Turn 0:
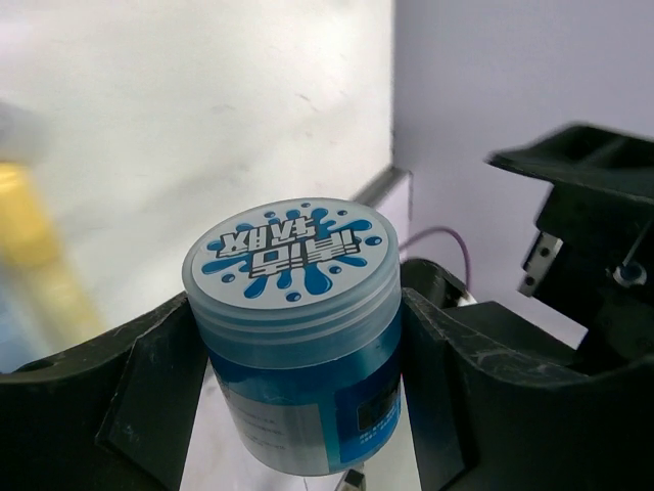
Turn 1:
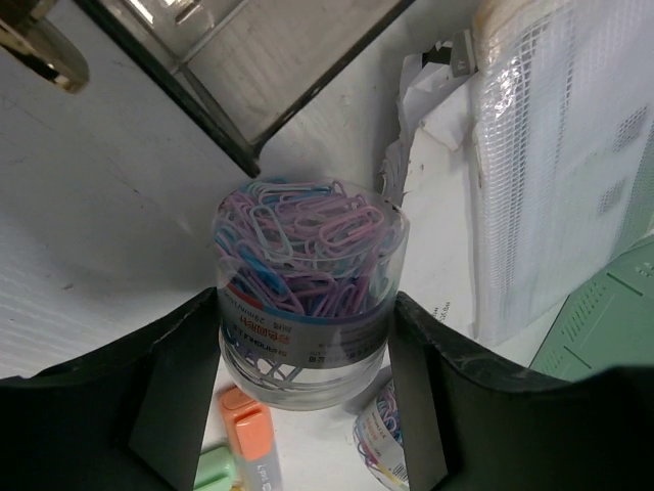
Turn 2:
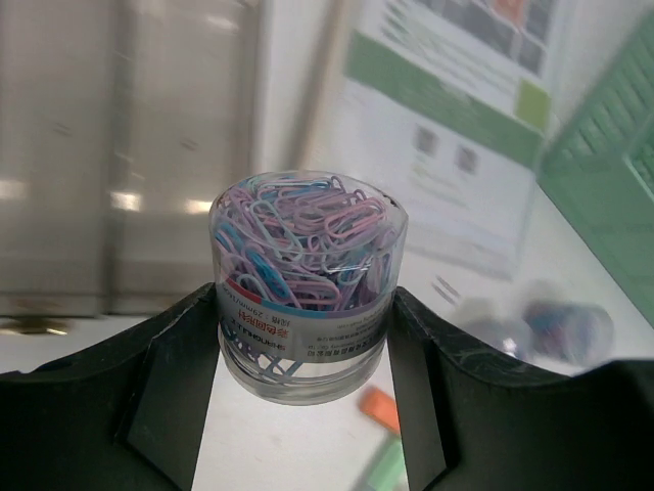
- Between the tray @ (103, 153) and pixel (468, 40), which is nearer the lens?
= tray @ (103, 153)
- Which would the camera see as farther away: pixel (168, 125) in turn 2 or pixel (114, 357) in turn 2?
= pixel (168, 125) in turn 2
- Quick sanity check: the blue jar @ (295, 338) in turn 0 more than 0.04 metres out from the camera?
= yes
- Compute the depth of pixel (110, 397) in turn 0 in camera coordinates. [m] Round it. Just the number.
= 0.07
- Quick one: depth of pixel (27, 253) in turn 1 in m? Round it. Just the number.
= 0.12
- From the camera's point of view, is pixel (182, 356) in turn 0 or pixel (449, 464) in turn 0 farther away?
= pixel (182, 356) in turn 0
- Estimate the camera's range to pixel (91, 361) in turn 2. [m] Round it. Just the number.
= 0.08
